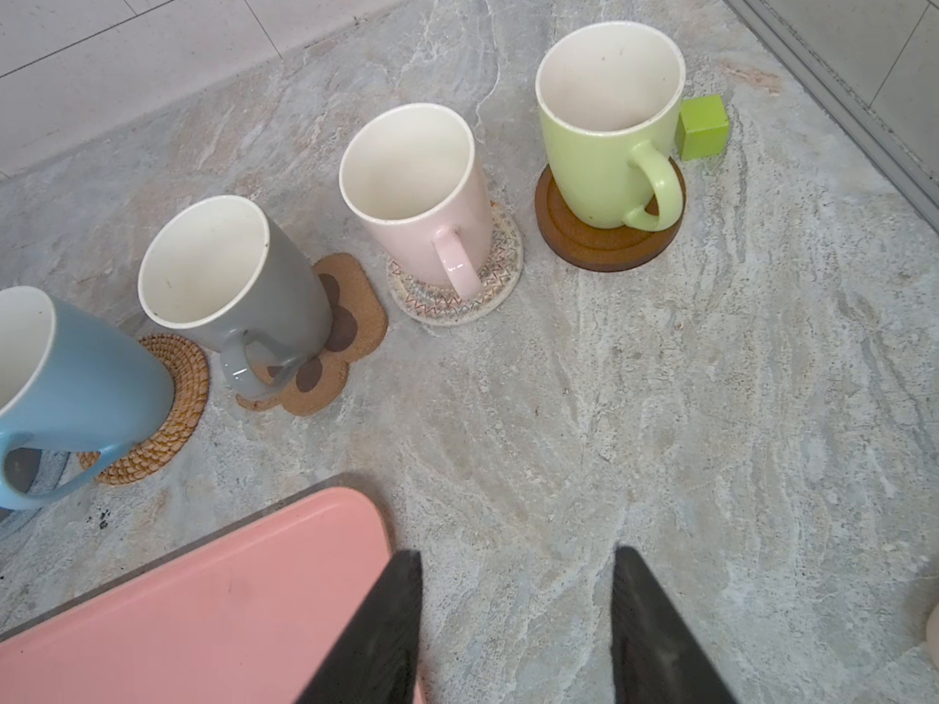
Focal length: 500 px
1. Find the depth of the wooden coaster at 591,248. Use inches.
13.9 inches.
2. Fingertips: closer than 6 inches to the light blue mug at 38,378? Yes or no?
No.
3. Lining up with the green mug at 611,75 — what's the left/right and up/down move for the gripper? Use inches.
2.5 inches right; 2.3 inches up.
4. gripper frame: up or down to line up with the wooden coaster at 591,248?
Down.
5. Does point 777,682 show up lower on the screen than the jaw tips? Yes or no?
Yes.
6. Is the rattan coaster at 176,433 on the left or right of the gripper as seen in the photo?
Left.
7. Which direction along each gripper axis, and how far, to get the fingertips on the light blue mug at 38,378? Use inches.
10.2 inches left; 3.0 inches down; 6.3 inches forward.
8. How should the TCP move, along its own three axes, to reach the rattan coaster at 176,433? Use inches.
9.5 inches left; 6.4 inches down; 8.5 inches forward.
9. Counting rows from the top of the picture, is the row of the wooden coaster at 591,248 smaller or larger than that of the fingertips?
Smaller.
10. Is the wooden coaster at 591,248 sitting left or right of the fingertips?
Right.
